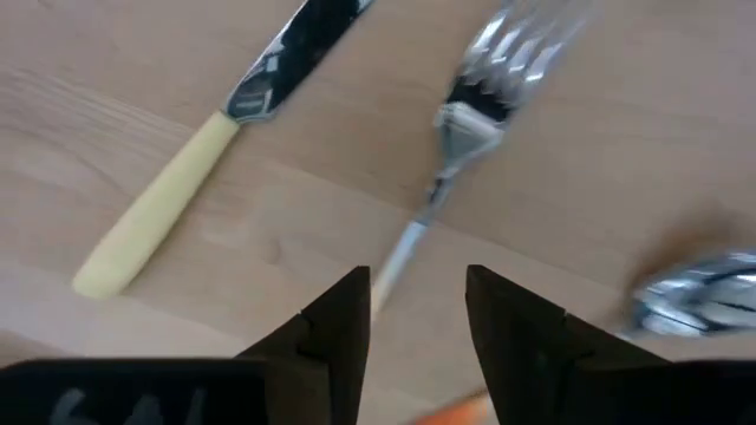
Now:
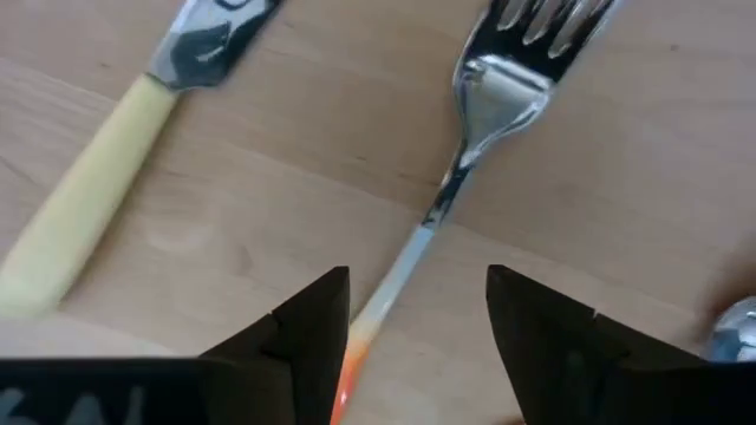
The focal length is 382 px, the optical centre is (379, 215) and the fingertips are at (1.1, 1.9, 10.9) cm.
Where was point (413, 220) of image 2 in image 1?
[407, 217]
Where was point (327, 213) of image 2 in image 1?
[344, 213]
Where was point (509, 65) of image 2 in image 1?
[473, 110]
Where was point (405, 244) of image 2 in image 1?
[401, 237]
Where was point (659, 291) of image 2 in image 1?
[590, 272]
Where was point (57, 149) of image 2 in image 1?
[140, 164]
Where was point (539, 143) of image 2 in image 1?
[498, 164]
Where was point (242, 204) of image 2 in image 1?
[280, 206]
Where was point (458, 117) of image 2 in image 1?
[440, 144]
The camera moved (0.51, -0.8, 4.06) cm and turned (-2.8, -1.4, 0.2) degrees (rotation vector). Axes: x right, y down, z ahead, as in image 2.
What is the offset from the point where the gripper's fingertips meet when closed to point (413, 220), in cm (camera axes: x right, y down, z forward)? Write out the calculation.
Same point in image 1: (407, 217)
Lens distortion: small
Without the rotation = (407, 217) rotated by (2.8, 1.4, -0.2) degrees = (416, 198)
Parallax in y = 198 - 220 = -22 px
Pixels from centre = 198 - 215 = -17 px
Depth = (focal length × move down - pixels from centre × move ahead) / parallax = (382 × (-0.8) - (-17) × 4.06) / (-22) = (-305.6 - (-69.02)) / (-22) = -236.58 / (-22) = 10.8 cm
Right of the camera = (x - centre x) × depth / focal length = (413 - 379) × 10.8 / 382 = 1.0 cm
Down from the camera = (y - centre y) × depth / focal length = (220 - 215) × 10.8 / 382 = 0.1 cm
Offset = (right, down, depth) - fingertips = (1.0, 0.1, 10.8) - (1.1, 1.9, 10.9) = (-0.1, -1.8, -0.1) cm
Would the fingertips close on that exact spot? maybe
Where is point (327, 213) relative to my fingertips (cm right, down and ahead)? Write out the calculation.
Same point in image 1: (344, 213)
Lens distortion: small
Without the rotation = (344, 213) rotated by (2.8, 1.4, -0.2) degrees = (353, 194)
Parallax in x = 353 - 327 = 26 px
Pixels from centre = 353 - 379 = -26 px
Depth = (focal length × move right - pixels from centre × move ahead) / parallax = (382 × 0.51 - (-26) × 4.06) / 26 = (194.82 - (-105.56)) / 26 = 300.38 / 26 = 11.6 cm
Right of the camera = (x - centre x) × depth / focal length = (327 - 379) × 11.6 / 382 = -1.6 cm
Down from the camera = (y - centre y) × depth / focal length = (213 - 215) × 11.6 / 382 = -0.1 cm
Offset = (right, down, depth) - fingertips = (-1.6, -0.1, 11.6) - (1.1, 1.9, 10.9) = (-2.7, -2.0, 0.7) cm
Would the fingertips close on that exact spot? maybe
